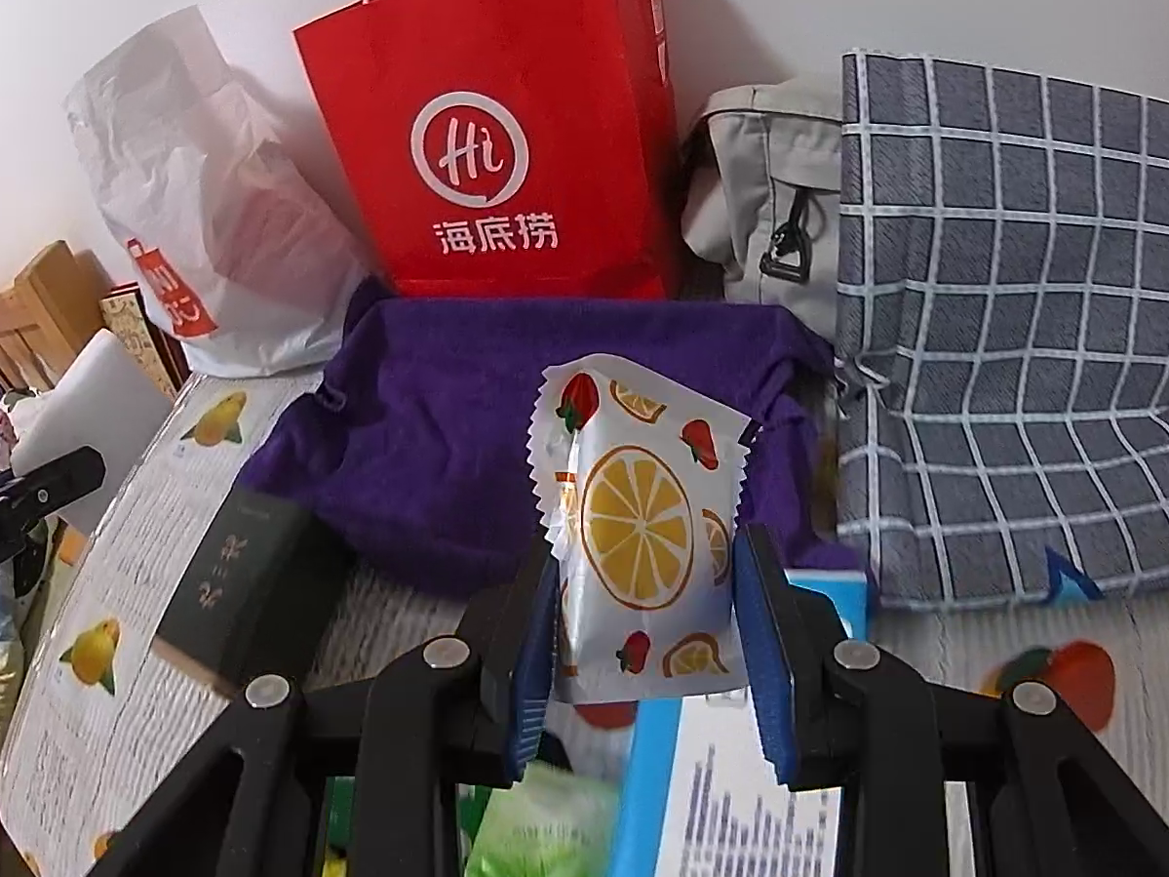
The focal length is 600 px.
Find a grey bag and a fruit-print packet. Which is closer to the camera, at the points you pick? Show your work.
Grey bag: at (761, 215), depth ~ 38.0 cm
Fruit-print packet: at (637, 461), depth ~ 11.1 cm
Compare the depths: 11.1 < 38.0
Closer: fruit-print packet
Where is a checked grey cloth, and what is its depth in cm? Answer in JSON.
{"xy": [1021, 241], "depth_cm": 28.3}
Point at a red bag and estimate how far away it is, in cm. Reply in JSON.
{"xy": [495, 108], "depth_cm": 33.4}
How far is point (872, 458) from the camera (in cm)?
29.9
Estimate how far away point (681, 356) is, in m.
0.405
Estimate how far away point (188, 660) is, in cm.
21.8
